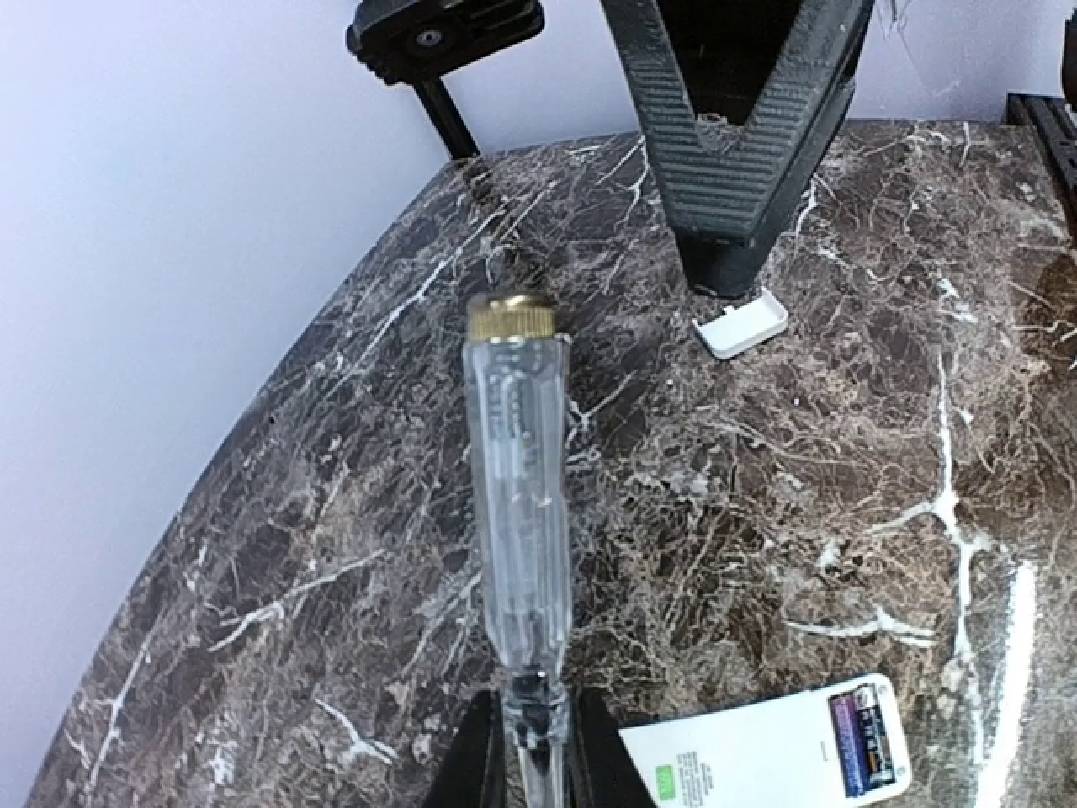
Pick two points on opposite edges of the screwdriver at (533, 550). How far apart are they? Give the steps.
Real span ~ 1.3 cm
Endpoints: (482, 552), (570, 550)
Apparent span = sqrt((570 - 482)**2 + (552 - 550)**2) = 88 px
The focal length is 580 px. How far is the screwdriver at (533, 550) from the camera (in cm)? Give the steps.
Depth = focal length * real span / apparent span = 580 * 1.3 / 88 = 8.6 cm
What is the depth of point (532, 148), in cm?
66.3
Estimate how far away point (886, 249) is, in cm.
34.3
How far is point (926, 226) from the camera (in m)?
0.339
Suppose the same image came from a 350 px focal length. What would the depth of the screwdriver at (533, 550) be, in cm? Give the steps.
Depth = focal length * real span / apparent span = 350 * 1.3 / 88 = 5.2 cm
